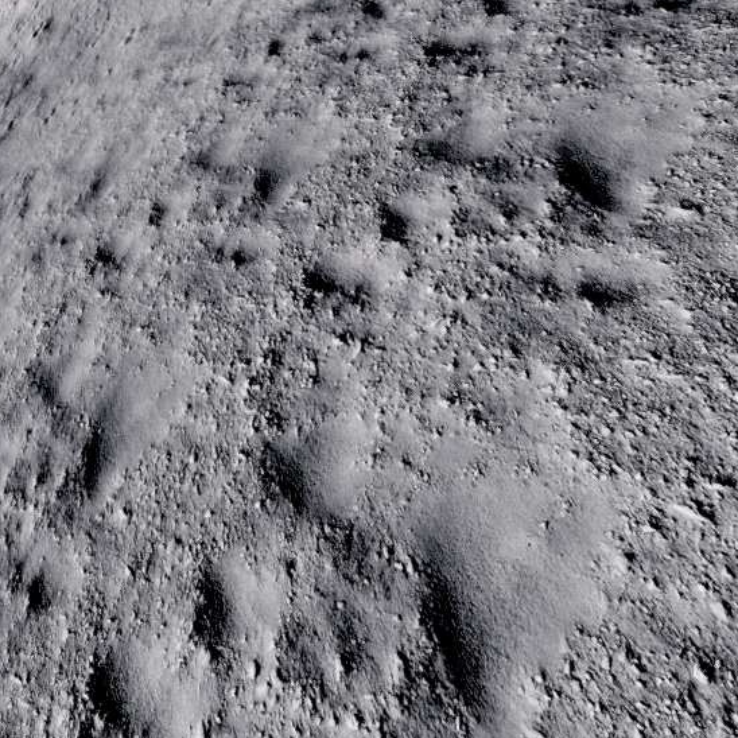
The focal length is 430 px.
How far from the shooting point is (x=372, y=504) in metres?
3.40

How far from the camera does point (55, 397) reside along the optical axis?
548cm

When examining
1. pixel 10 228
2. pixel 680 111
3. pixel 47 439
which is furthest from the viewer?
pixel 10 228

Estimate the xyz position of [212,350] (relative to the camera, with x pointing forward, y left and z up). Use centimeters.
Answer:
(489, 176, 20)

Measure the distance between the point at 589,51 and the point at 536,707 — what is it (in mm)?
6461

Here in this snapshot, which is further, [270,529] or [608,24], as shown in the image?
[608,24]

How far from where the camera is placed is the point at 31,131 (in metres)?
10.9

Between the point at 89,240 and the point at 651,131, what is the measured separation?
311 inches

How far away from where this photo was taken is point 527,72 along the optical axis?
530cm

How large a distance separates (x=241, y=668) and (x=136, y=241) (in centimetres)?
596

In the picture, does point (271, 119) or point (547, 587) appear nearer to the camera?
point (547, 587)

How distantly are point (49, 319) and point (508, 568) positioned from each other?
22.9 feet

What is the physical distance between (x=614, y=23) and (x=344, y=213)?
12.8ft

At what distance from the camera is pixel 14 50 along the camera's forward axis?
15.3 m

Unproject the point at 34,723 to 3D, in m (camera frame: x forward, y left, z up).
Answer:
(3.51, 2.74, -2.91)

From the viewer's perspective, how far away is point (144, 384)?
5.01 metres

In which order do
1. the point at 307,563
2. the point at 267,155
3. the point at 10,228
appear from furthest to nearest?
the point at 10,228
the point at 267,155
the point at 307,563

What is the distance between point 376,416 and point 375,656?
69.5 inches

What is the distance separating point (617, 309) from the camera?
136 inches

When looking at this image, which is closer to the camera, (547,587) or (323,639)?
(547,587)

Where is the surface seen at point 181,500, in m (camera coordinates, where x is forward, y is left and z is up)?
(4.06, 1.77, -1.24)

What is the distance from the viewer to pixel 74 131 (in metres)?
9.81

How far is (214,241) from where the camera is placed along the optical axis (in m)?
5.90
